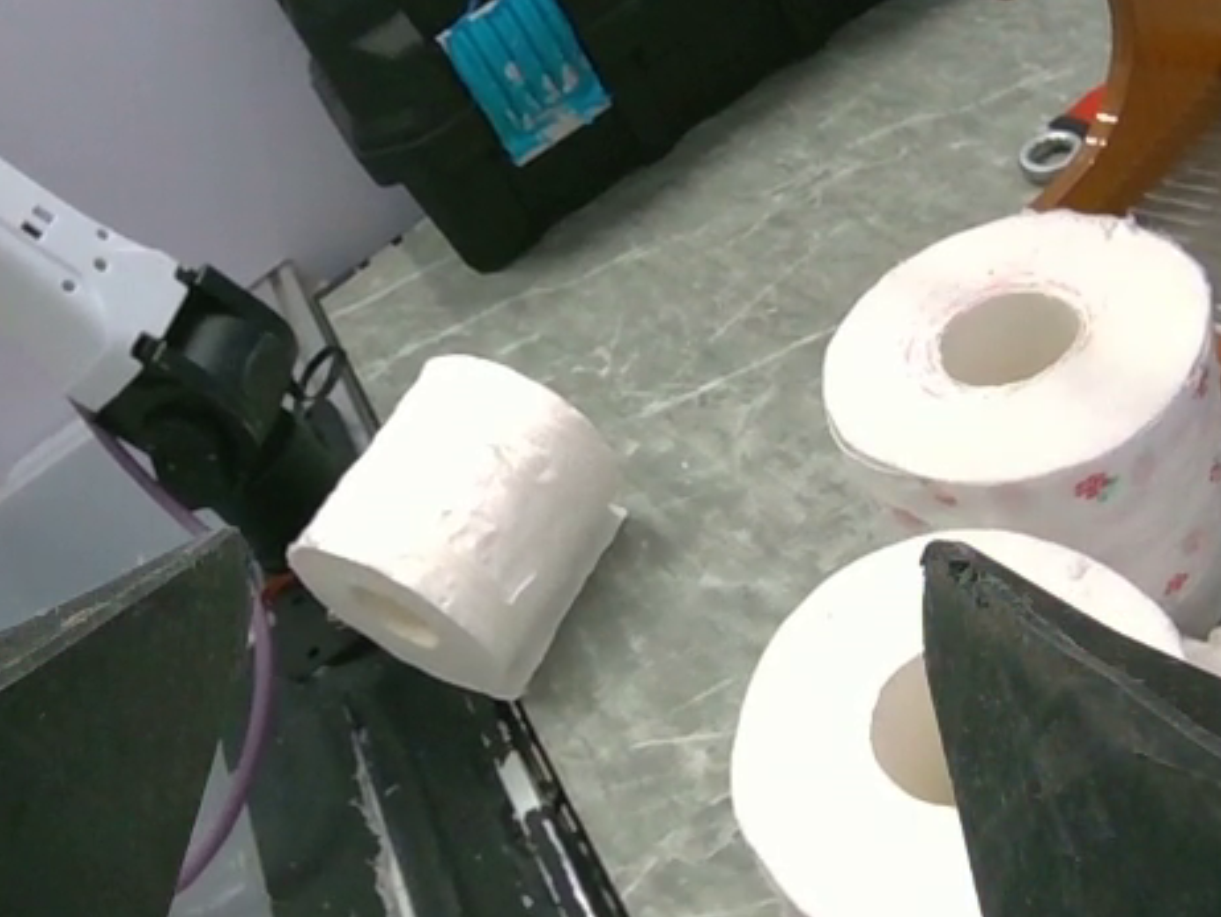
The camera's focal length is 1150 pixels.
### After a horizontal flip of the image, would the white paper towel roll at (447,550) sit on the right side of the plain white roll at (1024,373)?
yes

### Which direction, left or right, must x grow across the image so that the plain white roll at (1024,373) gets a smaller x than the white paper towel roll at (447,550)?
left

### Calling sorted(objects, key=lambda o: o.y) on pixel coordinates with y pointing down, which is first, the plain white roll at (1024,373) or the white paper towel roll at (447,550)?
the plain white roll

